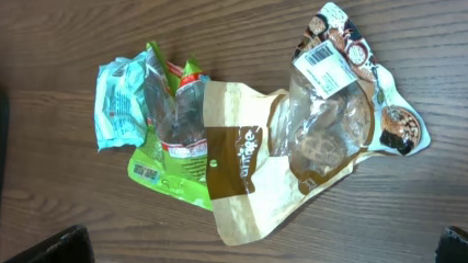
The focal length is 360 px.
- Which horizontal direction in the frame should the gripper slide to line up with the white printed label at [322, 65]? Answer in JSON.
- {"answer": "right"}
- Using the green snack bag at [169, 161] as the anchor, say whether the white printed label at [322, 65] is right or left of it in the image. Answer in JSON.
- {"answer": "right"}
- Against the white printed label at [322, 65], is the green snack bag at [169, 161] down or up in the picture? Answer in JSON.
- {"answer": "down"}
